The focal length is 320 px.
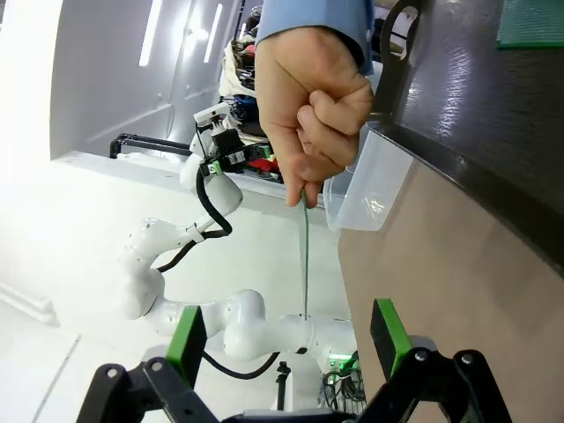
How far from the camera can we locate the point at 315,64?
205mm

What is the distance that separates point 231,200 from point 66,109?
6.031ft

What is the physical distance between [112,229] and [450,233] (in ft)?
6.912

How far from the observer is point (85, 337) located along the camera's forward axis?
262.4 centimetres

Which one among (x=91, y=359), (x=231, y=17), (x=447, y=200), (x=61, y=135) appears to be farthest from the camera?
(x=231, y=17)

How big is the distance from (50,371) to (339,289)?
8.975 ft

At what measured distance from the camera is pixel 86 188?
72.04 inches

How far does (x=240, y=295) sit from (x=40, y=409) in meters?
2.604

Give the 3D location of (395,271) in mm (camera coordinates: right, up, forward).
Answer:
(194, -92, 517)

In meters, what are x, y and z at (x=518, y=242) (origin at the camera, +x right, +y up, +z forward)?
(0.233, -0.024, 0.251)

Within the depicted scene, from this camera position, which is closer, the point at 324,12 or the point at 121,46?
the point at 324,12

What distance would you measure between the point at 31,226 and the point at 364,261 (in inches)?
102.28

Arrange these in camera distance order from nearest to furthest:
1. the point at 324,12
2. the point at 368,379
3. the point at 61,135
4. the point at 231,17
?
1. the point at 324,12
2. the point at 368,379
3. the point at 61,135
4. the point at 231,17

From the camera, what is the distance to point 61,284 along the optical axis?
2.273m

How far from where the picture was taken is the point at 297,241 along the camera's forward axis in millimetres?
1954

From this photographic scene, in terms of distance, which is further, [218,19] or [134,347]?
[218,19]

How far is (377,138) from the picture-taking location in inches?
19.41

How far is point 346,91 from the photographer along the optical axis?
0.708 feet

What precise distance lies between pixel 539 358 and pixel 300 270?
1870mm

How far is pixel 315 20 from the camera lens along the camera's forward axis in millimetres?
193

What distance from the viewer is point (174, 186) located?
1.876 m

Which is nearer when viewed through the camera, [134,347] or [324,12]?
[324,12]

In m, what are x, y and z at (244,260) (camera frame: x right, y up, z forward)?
(-0.244, -0.271, 2.025)
